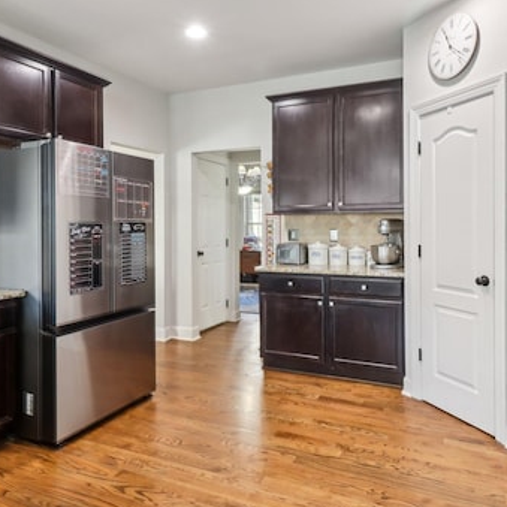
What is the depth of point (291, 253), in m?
4.371
